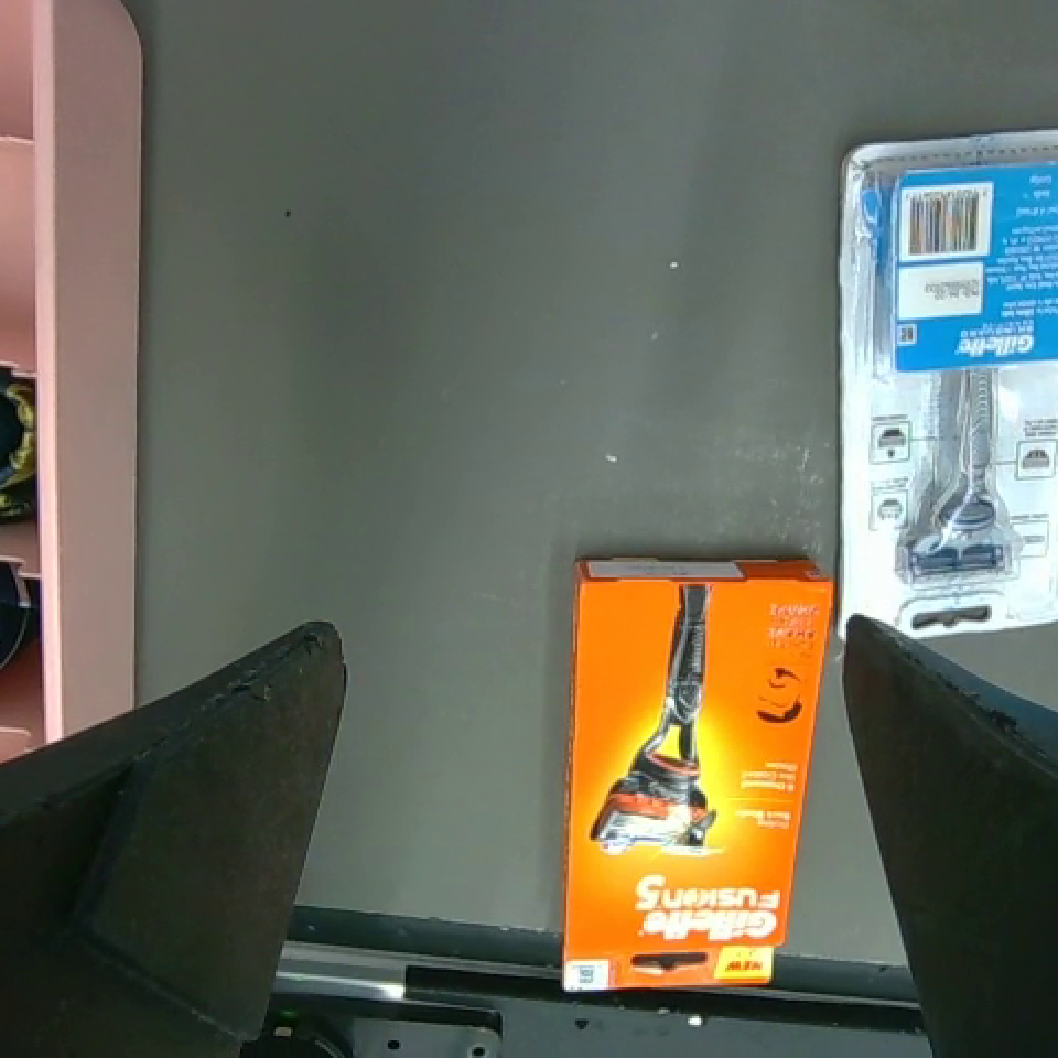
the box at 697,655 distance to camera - 13 inches
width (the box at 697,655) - 4 inches
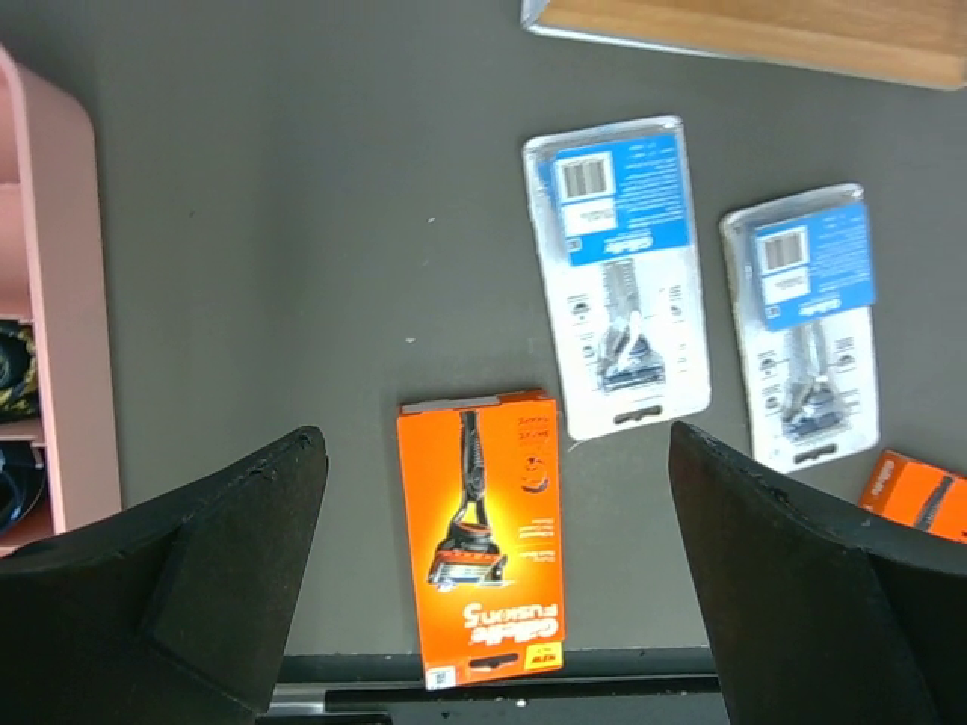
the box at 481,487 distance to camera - 15 inches
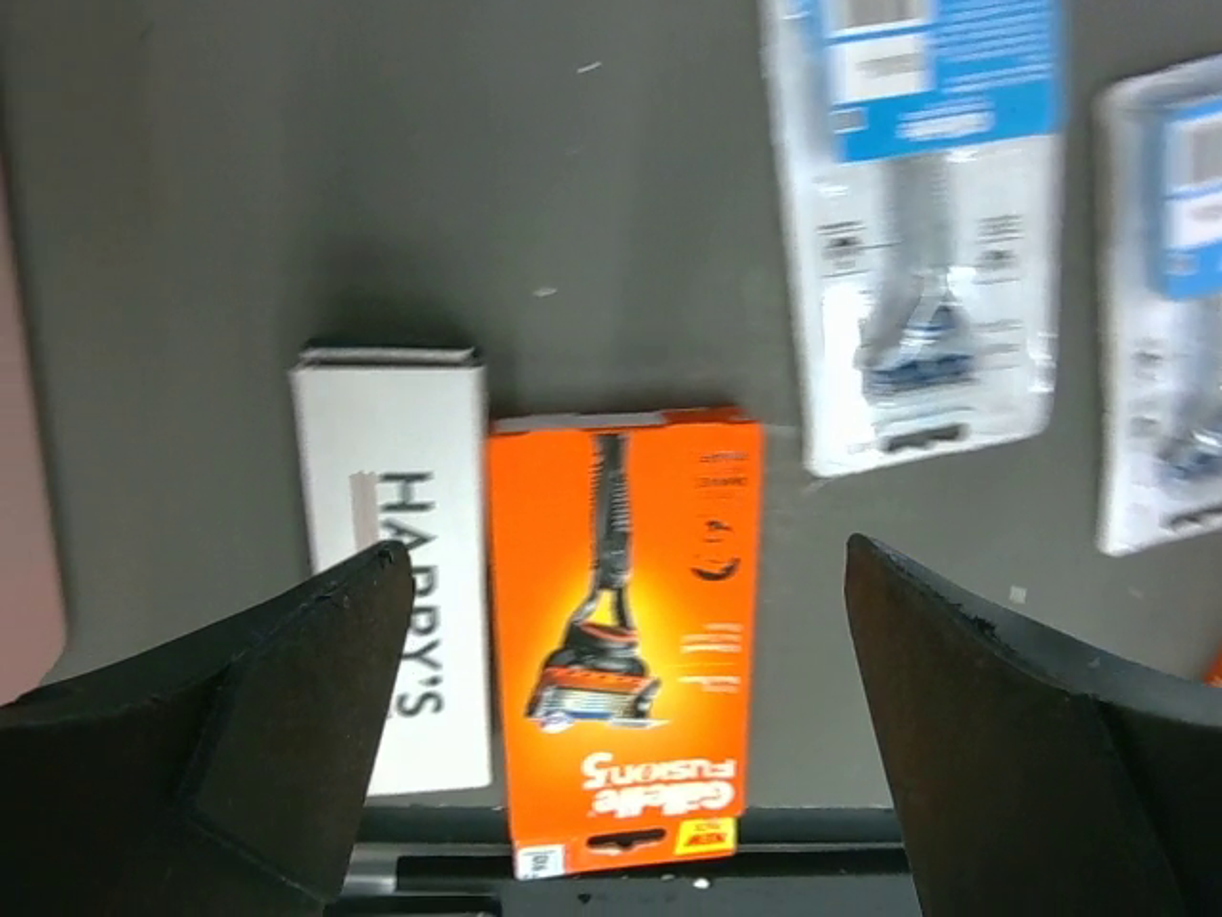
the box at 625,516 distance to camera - 11 inches
